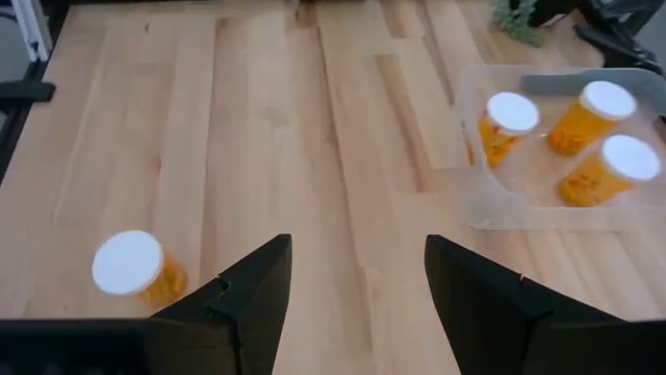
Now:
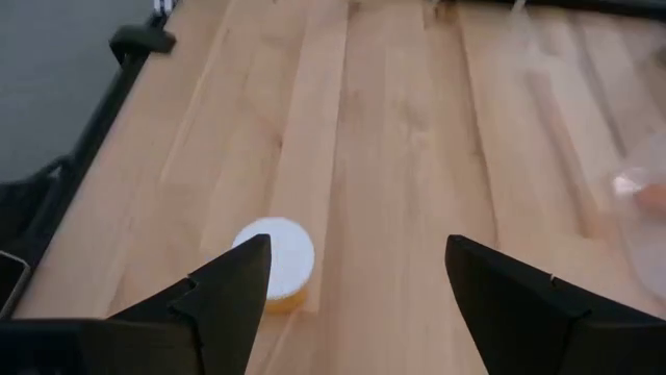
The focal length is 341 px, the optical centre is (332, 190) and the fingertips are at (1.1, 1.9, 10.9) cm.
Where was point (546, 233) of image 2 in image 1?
[389, 195]
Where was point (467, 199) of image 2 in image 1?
[322, 179]
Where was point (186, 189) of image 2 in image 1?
[78, 220]
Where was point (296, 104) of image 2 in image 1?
[171, 125]
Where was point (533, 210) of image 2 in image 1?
[378, 177]
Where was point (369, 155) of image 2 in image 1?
[238, 158]
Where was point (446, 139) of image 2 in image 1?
[305, 130]
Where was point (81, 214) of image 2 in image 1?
out of view
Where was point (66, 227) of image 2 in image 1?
out of view
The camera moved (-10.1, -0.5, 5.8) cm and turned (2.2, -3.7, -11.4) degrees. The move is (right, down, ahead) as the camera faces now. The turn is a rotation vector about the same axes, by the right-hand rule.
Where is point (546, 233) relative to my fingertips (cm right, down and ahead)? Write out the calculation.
Same point in image 1: (389, 195)
Lens distortion: small
Without the rotation = (389, 195) rotated by (-2.2, 3.7, 11.4) degrees = (408, 222)
Parallax in x = 408 - 546 = -138 px
Pixels from centre = 408 - 332 = 76 px
Depth = (focal length · move right - pixels from centre · move ahead) / parallax = (341 · (-10.1) - 76 · 5.8) / (-138) = (-3444.1 - 440.8) / (-138) = -3884.9 / (-138) = 28.2 cm
Right of the camera ≈ 18.0 cm
Down from the camera ≈ 3.6 cm
From the fingertips = (right, down, depth) - fingertips = (18.0, 3.6, 28.2) - (1.1, 1.9, 10.9) = (16.9, 1.7, 17.3) cm
Between the fingers? no
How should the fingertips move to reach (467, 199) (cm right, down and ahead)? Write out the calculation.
Same point in image 1: (322, 179)
Lens distortion: small
Without the rotation = (322, 179) rotated by (-2.2, 3.7, 11.4) degrees = (345, 192)
Parallax in x = 345 - 467 = -122 px
Pixels from centre = 345 - 332 = 13 px
Depth = (focal length · move right - pixels from centre · move ahead) / parallax = (341 · (-10.1) - 13 · 5.8) / (-122) = (-3444.1 - 75.4) / (-122) = -3519.5 / (-122) = 28.8 cm
Right of the camera = (x - centre x) · depth / focal length = (467 - 332) · 28.8 / 341 = 11.4 cm
Down from the camera = (y - centre y) · depth / focal length = (199 - 190) · 28.8 / 341 = 0.8 cm
From the fingertips = (right, down, depth) - fingertips = (11.4, 0.8, 28.8) - (1.1, 1.9, 10.9) = (10.3, -1.1, 17.9) cm
Between the fingers? no
